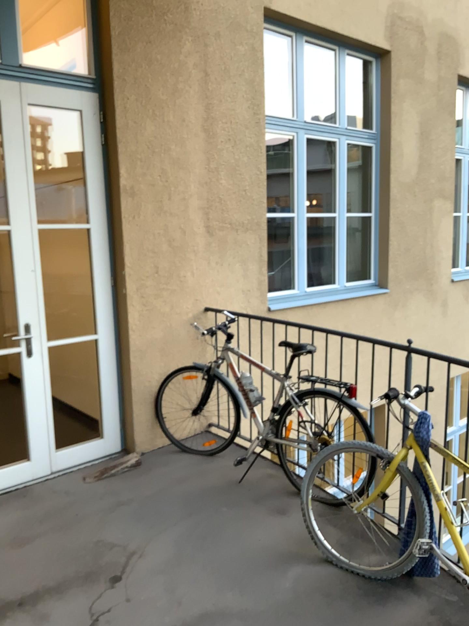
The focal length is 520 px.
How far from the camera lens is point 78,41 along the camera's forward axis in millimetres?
4121

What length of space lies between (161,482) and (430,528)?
5.89 ft

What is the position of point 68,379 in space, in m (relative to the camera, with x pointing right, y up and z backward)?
(-1.41, -0.62, -4.49)

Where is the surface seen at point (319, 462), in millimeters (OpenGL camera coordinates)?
(445, -803, -2699)

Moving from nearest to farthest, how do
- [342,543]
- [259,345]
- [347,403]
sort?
[342,543]
[347,403]
[259,345]

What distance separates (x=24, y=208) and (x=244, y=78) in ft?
6.75

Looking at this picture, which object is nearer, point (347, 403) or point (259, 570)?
point (259, 570)

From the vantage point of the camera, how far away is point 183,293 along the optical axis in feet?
13.3

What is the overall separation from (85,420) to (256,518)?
190cm

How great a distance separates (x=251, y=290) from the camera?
14.7 ft

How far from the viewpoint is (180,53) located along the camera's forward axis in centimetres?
384

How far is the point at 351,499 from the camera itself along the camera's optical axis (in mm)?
2533

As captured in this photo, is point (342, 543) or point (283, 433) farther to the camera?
point (283, 433)

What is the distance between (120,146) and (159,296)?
109 cm

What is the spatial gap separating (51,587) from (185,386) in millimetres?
1822

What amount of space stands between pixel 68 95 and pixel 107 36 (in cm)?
47

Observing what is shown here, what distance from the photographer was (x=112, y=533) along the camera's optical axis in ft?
9.42

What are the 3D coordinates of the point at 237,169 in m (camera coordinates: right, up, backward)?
(0.03, 1.12, -4.30)

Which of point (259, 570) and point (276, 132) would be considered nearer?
point (259, 570)

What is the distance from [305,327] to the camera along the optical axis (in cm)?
318

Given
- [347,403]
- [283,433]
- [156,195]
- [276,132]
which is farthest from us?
[276,132]

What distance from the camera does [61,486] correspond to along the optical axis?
3455 millimetres

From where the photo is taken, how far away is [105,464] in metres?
3.71
